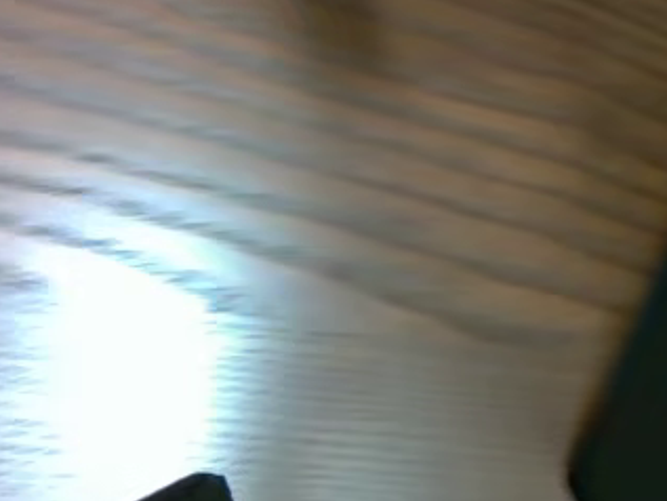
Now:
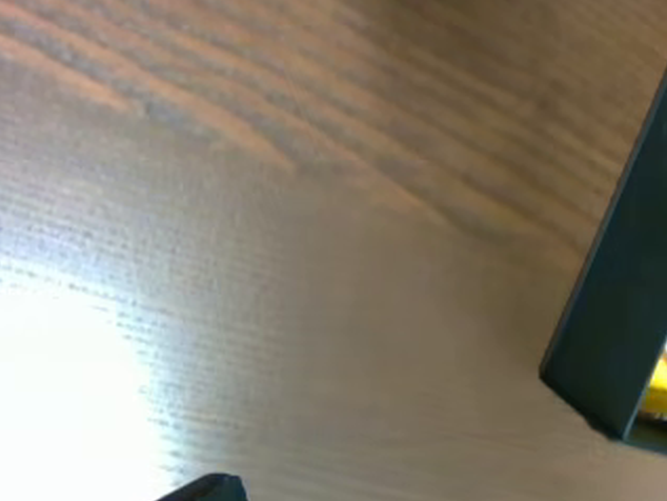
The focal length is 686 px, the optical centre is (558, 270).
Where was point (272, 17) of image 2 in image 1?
[94, 76]
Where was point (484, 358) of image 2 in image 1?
[540, 492]
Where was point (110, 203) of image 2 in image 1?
out of view
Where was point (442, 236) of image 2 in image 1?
[456, 354]
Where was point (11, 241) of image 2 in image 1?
out of view
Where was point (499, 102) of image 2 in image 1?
[521, 138]
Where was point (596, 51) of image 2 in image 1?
out of view
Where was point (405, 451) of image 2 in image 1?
out of view
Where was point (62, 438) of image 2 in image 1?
out of view
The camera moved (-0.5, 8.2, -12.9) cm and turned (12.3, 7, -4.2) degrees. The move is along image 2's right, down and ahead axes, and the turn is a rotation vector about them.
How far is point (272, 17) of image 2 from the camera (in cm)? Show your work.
Match in image 1: (94, 76)
Lens distortion: small
With the camera's turn undone = (94, 76) rotated by (-12.3, -7, 4.2) degrees = (-4, 180)
Parallax in x = -4 − 272 = -276 px
Pixels from centre = -4 − 558 = -562 px
Depth = (focal length × move right − pixels from centre × move ahead) / parallax = (686 × (-0.5) − (-562) × (-12.9)) / (-276) = (-343 − 7249.8) / (-276) = -7592.8 / (-276) = 27.5 cm
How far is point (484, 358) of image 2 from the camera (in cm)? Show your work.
Match in image 1: (540, 492)
Lens distortion: small
With the camera's turn undone = (540, 492) rotated by (-12.3, -7, 4.2) degrees = (425, 669)
Parallax in y = 669 − 358 = 311 px
Pixels from centre = 669 − 270 = 399 px
Depth = (focal length × move down − pixels from centre × move ahead) / parallax = (686 × 8.2 − 399 × (-12.9)) / 311 = (5625.2 − (-5147.1)) / 311 = 10772.3 / 311 = 34.6 cm
